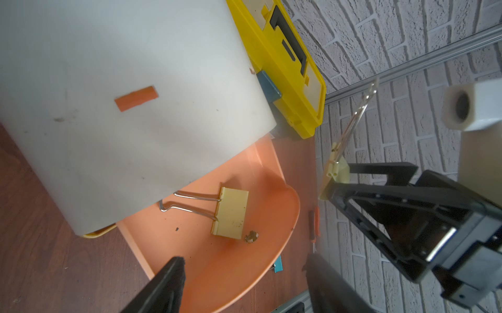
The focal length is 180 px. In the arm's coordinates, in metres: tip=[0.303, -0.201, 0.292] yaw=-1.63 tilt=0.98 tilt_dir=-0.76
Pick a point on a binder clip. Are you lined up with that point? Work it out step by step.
Binder clip: pixel (230, 212)
Going straight down, the gripper lands at: (172, 233)
Error right in the image ≈ 0.058 m
Error up in the image ≈ 0.017 m
Image right, in the arm's axes = (cos(yaw), sin(yaw)) = (cos(-1.63), sin(-1.63)) = (-0.059, -0.998)
Image up, in the arm's axes = (-sin(yaw), cos(yaw)) = (0.998, -0.059)
Move = error right * image right + error up * image up = 0.058 * (-0.059, -0.998) + 0.017 * (0.998, -0.059) = (0.014, -0.059) m
Goal = tip + move = (0.303, -0.201) + (0.014, -0.059) = (0.317, -0.260) m
Distance to move = sqrt(0.014^2 + (-0.059)^2) = 0.061 m
Lined up (within 0.02 m)? 0.061 >= 0.02, so no
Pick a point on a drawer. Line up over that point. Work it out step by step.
Drawer: pixel (217, 268)
Going straight down, the gripper lands at: (172, 233)
Error right in the image ≈ 0.039 m
Error up in the image ≈ -0.033 m
Image right, in the arm's axes = (cos(yaw), sin(yaw)) = (cos(-1.63), sin(-1.63)) = (-0.059, -0.998)
Image up, in the arm's axes = (-sin(yaw), cos(yaw)) = (0.998, -0.059)
Move = error right * image right + error up * image up = 0.039 * (-0.059, -0.998) + (-0.033) * (0.998, -0.059) = (-0.035, -0.037) m
Goal = tip + move = (0.303, -0.201) + (-0.035, -0.037) = (0.268, -0.238) m
Distance to move = sqrt((-0.035)^2 + (-0.037)^2) = 0.051 m
Lined up before the move (within 0.02 m)? 0.051 >= 0.02, so no
